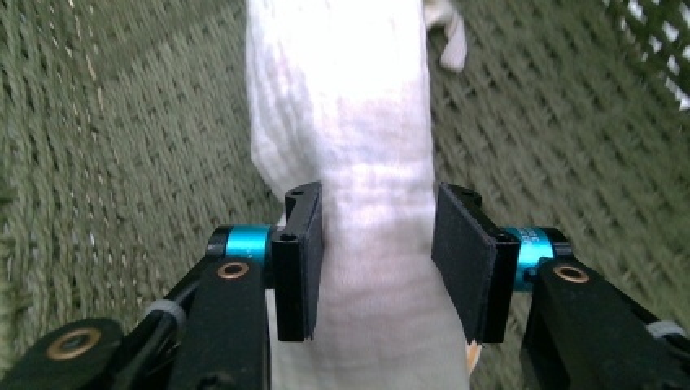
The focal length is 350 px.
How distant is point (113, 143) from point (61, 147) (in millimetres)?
35

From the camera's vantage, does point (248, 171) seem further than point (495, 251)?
Yes

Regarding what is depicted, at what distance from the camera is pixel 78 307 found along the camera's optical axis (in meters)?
0.135

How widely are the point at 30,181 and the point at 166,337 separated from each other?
0.123 meters

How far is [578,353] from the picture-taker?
0.174 feet

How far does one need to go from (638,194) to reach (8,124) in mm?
253

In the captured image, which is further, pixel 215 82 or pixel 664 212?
pixel 215 82

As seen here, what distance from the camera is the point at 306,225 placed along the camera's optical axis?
80 mm

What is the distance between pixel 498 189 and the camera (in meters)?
0.152

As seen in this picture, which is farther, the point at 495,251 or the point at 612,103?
the point at 612,103

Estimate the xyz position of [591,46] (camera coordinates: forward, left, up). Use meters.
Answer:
(0.154, -0.108, 0.066)

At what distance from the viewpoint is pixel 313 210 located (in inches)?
3.54

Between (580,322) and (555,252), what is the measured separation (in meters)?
0.023

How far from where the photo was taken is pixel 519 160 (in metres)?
0.153

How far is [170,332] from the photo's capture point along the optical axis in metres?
0.061

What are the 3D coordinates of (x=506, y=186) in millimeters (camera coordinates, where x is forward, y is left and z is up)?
(152, -70, 4)

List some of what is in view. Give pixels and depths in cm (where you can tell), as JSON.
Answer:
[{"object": "cloth", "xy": [342, 147]}, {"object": "basket floor", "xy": [122, 122], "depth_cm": 19.4}]

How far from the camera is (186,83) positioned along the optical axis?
0.613 feet
